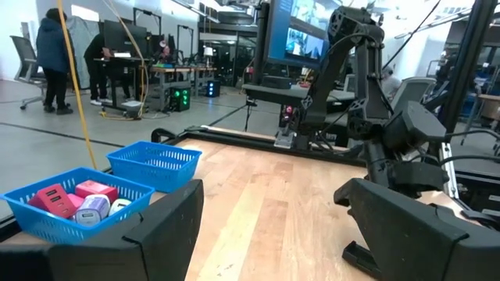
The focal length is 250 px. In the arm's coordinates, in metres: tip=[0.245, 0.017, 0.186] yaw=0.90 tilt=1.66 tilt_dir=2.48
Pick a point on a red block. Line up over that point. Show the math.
Red block: at (89, 187)
Where the gripper would land: below the picture
Gap right in the picture ≈ -0.237 m
Gap up in the picture ≈ 0.237 m
Picture right, in the arm's axes = (cos(yaw), sin(yaw)) = (cos(0.90), sin(0.90)) = (0.622, 0.783)
Picture up, in the arm's axes = (-sin(yaw), cos(yaw)) = (-0.783, 0.622)
Move = gap right × picture right + gap up × picture up = -0.237 × (0.622, 0.783) + 0.237 × (-0.783, 0.622) = (-0.333, -0.038) m
Goal = tip + move = (0.245, 0.017) + (-0.333, -0.038) = (-0.088, -0.021) m
Length of the move = √((-0.333)² + (-0.038)²) = 0.335 m
Lined up already (within 0.02 m)? 0.335 ≥ 0.02, so no
